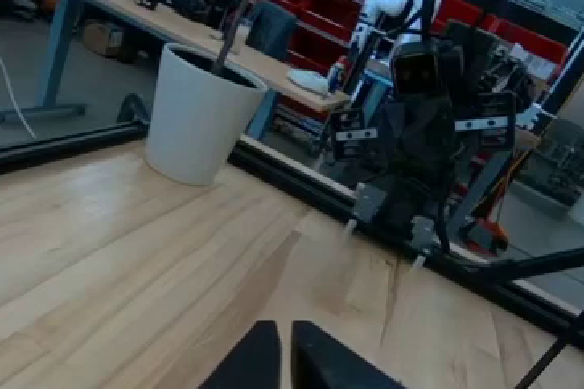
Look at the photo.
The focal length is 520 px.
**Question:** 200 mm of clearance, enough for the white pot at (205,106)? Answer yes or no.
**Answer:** yes

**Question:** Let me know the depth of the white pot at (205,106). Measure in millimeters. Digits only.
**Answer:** 590

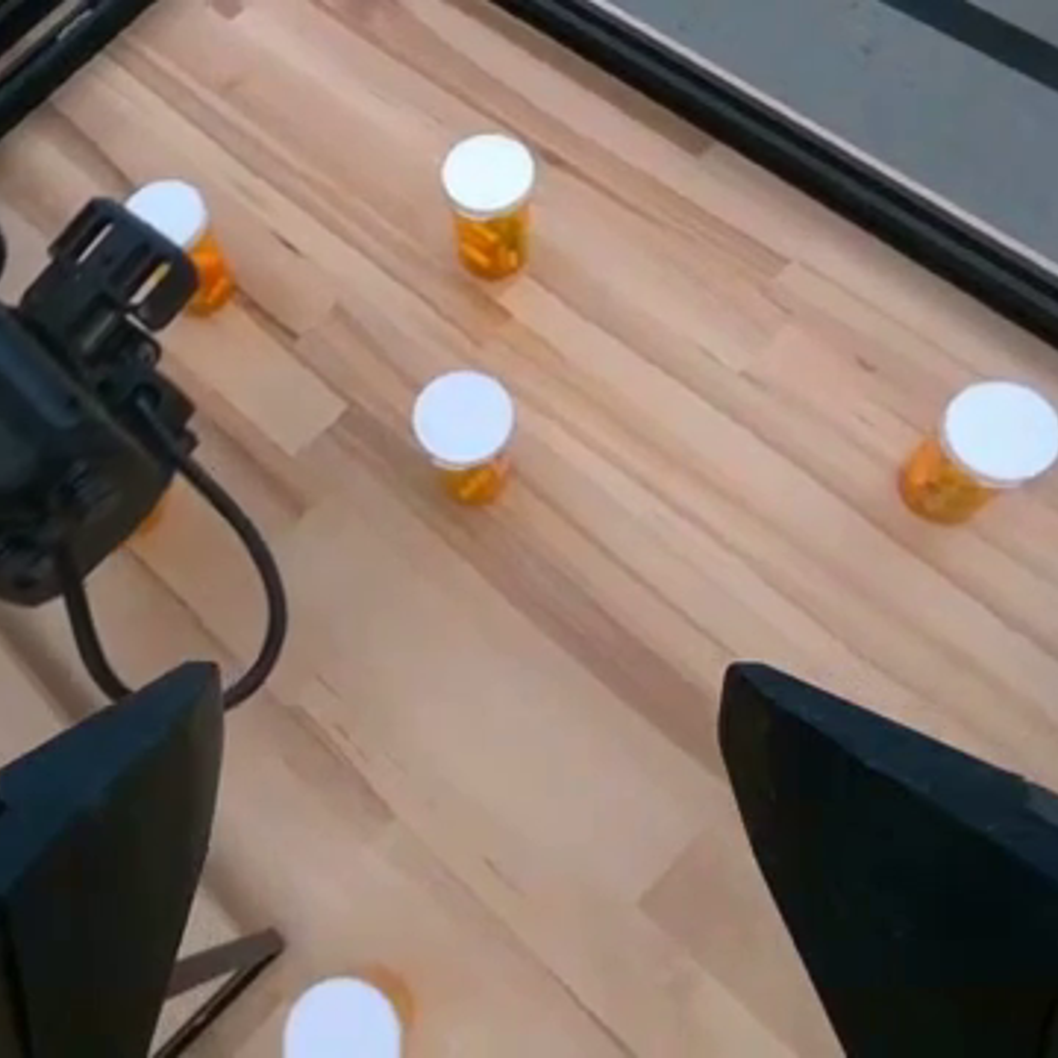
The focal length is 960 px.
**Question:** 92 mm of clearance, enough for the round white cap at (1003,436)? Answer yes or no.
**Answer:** yes

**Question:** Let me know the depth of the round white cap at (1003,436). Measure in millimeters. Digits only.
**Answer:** 393

